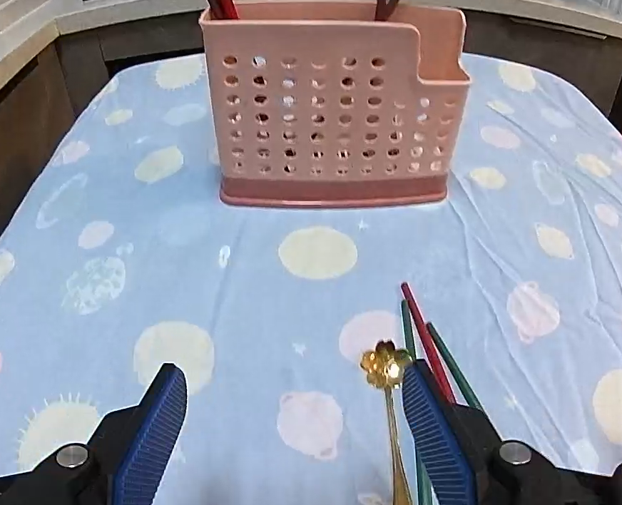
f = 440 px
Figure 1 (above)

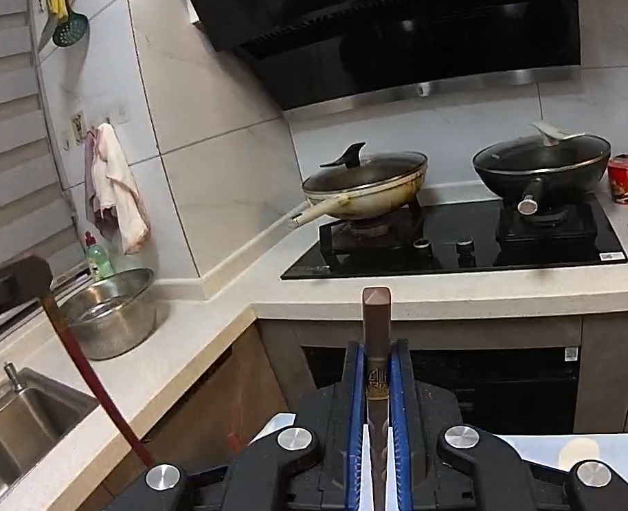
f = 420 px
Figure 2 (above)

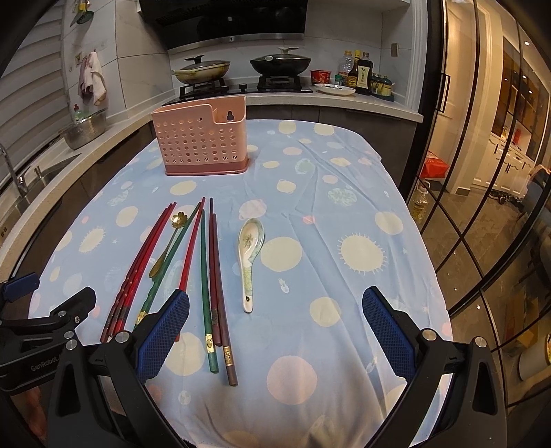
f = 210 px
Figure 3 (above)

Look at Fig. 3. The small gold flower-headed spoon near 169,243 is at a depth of 27.5 cm.
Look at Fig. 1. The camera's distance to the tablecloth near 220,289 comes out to 27.8 cm.
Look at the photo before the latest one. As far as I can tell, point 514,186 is 77.8 cm from the camera.
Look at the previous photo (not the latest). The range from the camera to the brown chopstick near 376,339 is 11.0 cm.
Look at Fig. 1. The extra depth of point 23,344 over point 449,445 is 15.8 cm.
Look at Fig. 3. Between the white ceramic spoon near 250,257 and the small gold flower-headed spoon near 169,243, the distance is 12.1 cm.
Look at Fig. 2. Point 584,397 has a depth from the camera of 69.0 cm.
